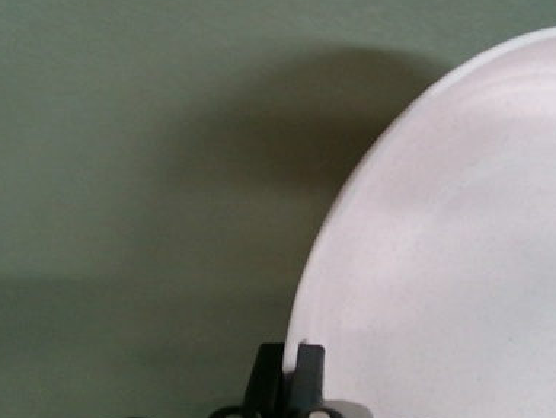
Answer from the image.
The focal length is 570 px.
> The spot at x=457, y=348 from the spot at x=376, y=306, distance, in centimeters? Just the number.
3.7
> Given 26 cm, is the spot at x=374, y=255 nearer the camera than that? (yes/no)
Yes
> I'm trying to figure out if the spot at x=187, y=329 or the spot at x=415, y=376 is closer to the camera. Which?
spot at x=415, y=376
